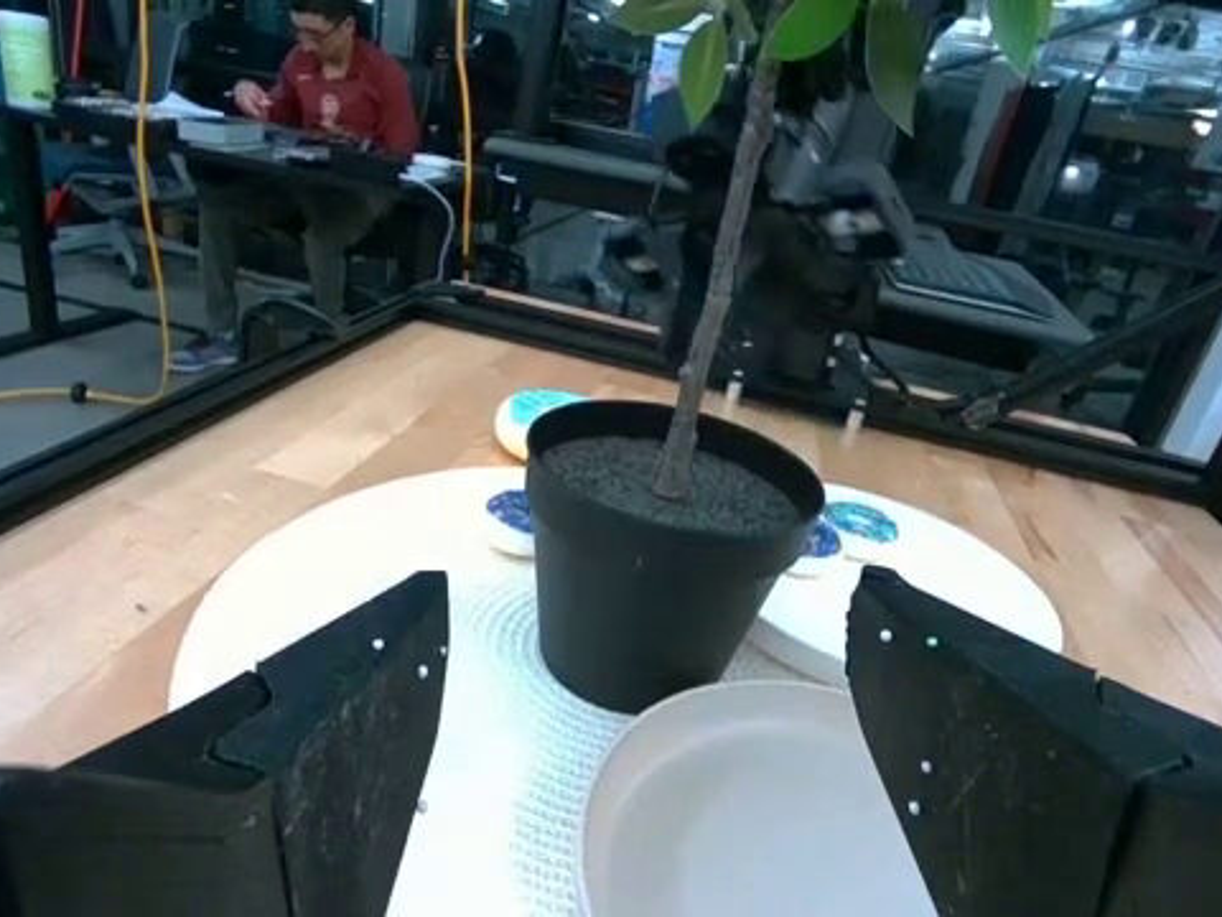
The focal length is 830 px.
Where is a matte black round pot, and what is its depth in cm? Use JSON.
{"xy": [653, 589], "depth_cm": 30.1}
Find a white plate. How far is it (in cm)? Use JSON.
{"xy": [737, 818], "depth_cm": 29.6}
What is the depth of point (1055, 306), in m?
0.96
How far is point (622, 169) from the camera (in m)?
1.10
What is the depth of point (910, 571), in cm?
45.1
